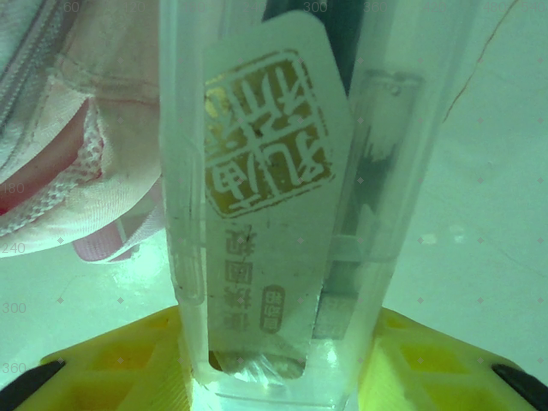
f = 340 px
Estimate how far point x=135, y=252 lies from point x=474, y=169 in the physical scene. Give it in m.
~0.183 metres

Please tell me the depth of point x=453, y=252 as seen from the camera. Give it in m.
~0.157 metres

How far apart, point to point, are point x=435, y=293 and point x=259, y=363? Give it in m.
~0.123 metres

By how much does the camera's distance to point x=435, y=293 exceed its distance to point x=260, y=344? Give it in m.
~0.090 metres

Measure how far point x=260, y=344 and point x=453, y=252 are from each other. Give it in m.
~0.120 metres

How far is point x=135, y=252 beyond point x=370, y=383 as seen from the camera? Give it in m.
~0.130 metres

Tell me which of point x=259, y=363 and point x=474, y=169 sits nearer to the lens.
Point x=259, y=363

